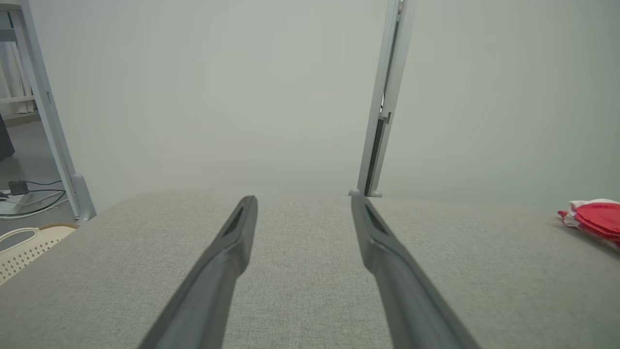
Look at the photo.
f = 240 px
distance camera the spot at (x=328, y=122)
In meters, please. around 0.742 m
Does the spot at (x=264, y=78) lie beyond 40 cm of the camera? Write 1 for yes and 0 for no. 1
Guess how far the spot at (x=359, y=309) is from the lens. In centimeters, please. around 23.6 cm
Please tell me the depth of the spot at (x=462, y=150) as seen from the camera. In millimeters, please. around 775 mm
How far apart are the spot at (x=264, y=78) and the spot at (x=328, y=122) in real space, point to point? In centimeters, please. around 22.9 cm
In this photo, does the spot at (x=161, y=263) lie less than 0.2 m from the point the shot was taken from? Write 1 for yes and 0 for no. 0
